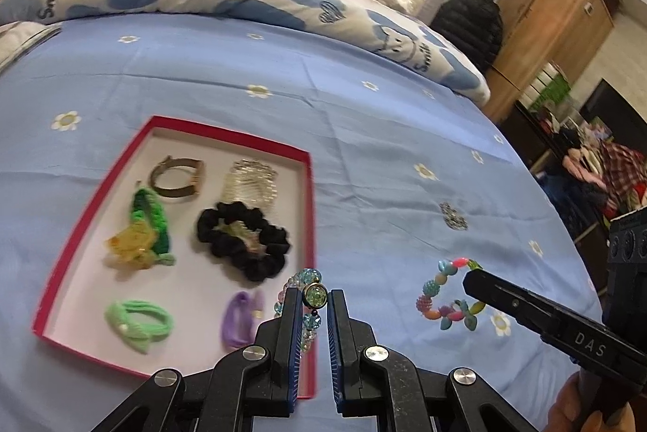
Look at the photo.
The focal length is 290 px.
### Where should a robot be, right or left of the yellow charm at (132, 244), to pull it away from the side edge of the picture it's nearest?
right

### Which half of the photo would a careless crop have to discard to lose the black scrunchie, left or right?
left

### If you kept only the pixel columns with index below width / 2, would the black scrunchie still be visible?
yes

